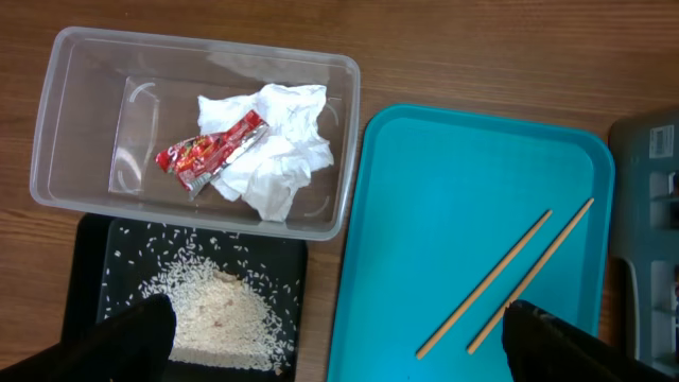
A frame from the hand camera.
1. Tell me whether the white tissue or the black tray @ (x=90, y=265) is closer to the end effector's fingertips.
The white tissue
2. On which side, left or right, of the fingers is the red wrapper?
Left
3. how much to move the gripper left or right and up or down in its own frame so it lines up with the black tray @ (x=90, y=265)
30.3cm left, then 19.0cm down
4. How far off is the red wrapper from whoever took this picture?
40.3cm
